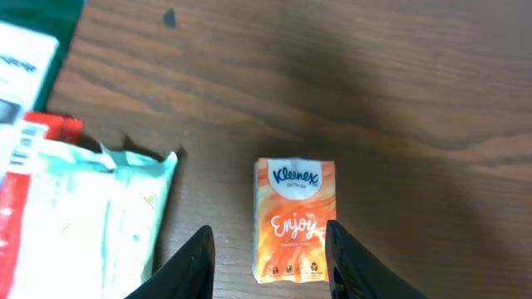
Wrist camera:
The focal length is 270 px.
<question>Left/right offset of the mint-green packet at 91,217 with respect to the end effector? Use a full sentence.</question>
<answer>The horizontal offset in the image from the tool tip to the mint-green packet at 91,217 is 0.095 m to the left.</answer>
